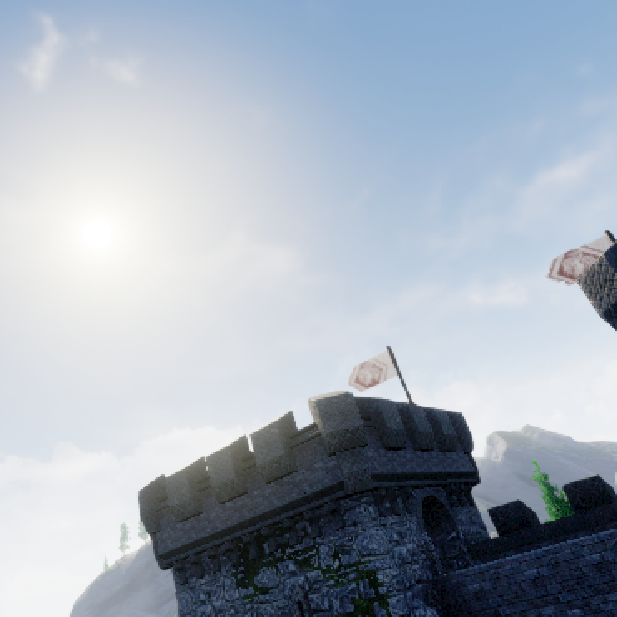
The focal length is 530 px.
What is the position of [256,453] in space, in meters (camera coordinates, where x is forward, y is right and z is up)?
(20.07, -2.10, -5.32)

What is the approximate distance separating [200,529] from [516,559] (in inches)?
446

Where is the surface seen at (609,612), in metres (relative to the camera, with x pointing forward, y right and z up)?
(16.69, 8.16, -8.40)

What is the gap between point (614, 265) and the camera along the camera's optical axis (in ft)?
48.2

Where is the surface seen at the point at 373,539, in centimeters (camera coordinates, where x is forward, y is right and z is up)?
(1809, 187, -737)

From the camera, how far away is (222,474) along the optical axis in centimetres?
2082

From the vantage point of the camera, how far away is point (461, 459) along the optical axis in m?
25.8

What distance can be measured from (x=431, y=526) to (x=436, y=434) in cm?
366

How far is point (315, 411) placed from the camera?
19.3m

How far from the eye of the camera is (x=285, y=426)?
2017 centimetres

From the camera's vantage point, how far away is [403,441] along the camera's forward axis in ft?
69.4

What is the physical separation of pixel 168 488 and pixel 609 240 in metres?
21.4

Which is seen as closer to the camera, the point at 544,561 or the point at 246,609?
the point at 544,561

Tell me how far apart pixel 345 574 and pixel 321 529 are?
59.5 inches

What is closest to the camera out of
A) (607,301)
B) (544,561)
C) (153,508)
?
(607,301)

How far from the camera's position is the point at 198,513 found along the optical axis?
2154 centimetres

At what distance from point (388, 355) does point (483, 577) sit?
12.2 meters

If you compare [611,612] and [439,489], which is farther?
[439,489]

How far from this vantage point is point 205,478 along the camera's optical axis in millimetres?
22014

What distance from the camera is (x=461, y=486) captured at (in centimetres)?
2464

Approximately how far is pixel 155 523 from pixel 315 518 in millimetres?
8003

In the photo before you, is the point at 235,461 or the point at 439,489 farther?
the point at 439,489

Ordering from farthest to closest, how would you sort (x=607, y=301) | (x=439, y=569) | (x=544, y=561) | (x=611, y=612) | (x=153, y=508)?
(x=153, y=508), (x=439, y=569), (x=544, y=561), (x=611, y=612), (x=607, y=301)
